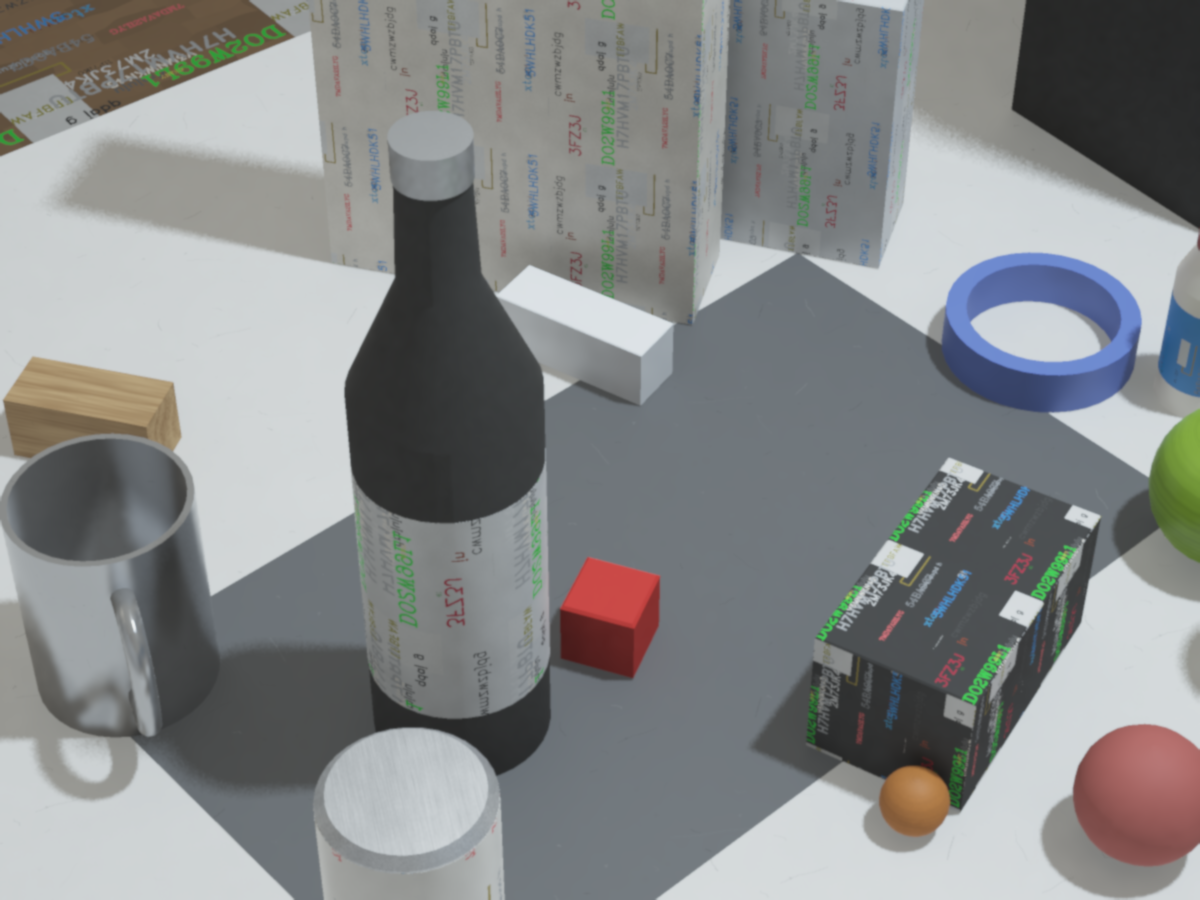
1. Say the depth of the box at <951, 629>. Answer in cm. Answer in JSON.
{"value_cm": 102.0}
2. Say the depth of the point at <509, 298>. Answer in cm. Answer in JSON.
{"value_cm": 123.4}
3. Say the depth of the block at <87, 406>. Answer in cm. Answer in JSON.
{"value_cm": 117.1}
4. Say the depth of the mug at <117, 603>. Answer in cm. Answer in JSON.
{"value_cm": 100.1}
5. Say the depth of the point at <461, 676>. Answer in cm. Answer in JSON.
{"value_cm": 100.4}
6. Say the depth of the point at <910, 578>. Answer in cm. Answer in JSON.
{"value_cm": 104.2}
7. Tell me which of the point at <358, 438> and the point at <350, 552> is more distant from the lens. Answer in JSON.
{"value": "point at <350, 552>"}
